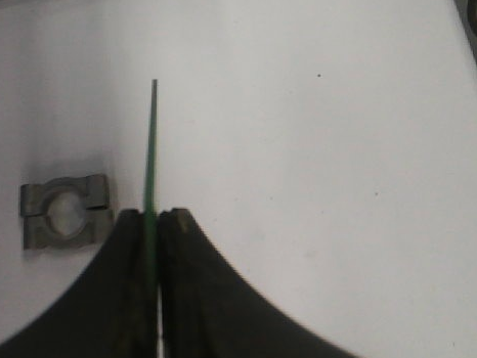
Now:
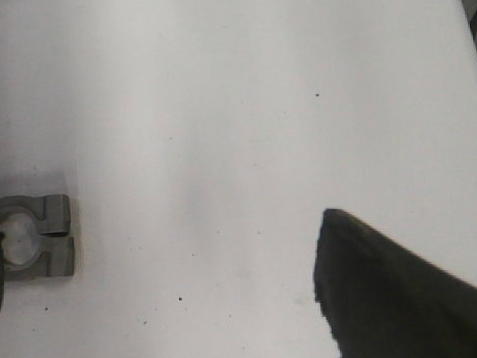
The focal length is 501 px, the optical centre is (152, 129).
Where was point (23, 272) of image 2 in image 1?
[71, 241]
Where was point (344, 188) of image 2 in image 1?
[348, 158]
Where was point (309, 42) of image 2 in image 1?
[313, 31]
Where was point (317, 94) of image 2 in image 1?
[319, 75]
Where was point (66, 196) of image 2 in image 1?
[104, 176]
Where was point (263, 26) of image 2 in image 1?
[271, 20]
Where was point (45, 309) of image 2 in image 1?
hidden
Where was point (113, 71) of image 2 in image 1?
[141, 67]
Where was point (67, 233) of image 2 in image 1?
[107, 207]
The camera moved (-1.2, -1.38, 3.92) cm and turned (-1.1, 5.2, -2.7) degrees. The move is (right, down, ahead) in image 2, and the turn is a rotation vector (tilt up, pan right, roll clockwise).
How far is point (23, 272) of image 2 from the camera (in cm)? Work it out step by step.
Same point in image 1: (71, 241)
Lens distortion: small
Corrected for the turn = (71, 241) rotated by (1.1, -5.2, 2.7) degrees = (19, 228)
Parallax in y = 228 − 272 = -44 px
Pixels from centre = 228 − 129 = 99 px
Depth = (focal length × move down − pixels from centre × move ahead) / parallax = (501 × (-1.38) − 99 × 3.92) / (-44) = (-691.38 − 388.08) / (-44) = -1079.46 / (-44) = 24.5 cm
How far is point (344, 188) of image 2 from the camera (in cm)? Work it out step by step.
Same point in image 1: (348, 158)
Lens distortion: small
Corrected for the turn = (348, 158) rotated by (1.1, -5.2, 2.7) degrees = (296, 155)
Parallax in x = 296 − 344 = -48 px
Pixels from centre = 296 − 152 = 144 px
Depth = (focal length × move right − pixels from centre × move ahead) / parallax = (501 × (-1.2) − 144 × 3.92) / (-48) = (-601.2 − 564.48) / (-48) = -1165.68 / (-48) = 24.3 cm
